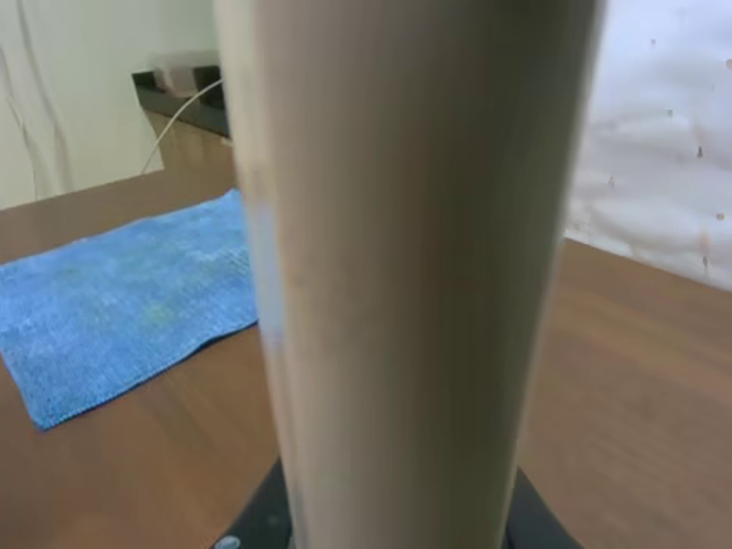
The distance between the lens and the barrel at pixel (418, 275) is 0.046 m.
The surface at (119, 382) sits 0.376 m from the camera.
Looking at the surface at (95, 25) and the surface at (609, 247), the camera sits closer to the surface at (609, 247).
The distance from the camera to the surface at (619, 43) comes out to 0.428 m.
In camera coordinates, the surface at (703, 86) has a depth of 0.390 m.
